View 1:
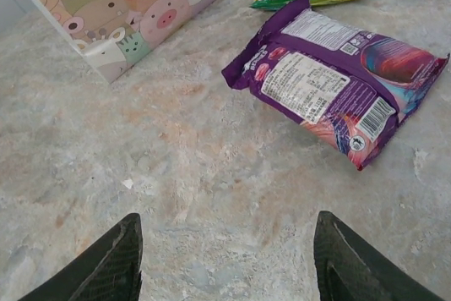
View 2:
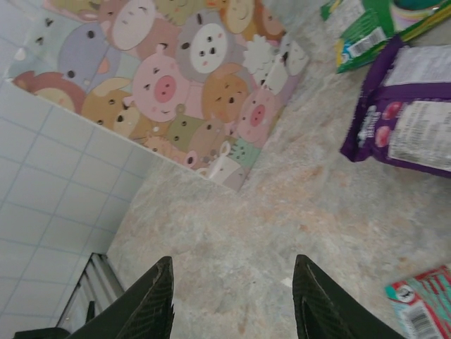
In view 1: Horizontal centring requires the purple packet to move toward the left.
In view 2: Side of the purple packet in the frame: right.
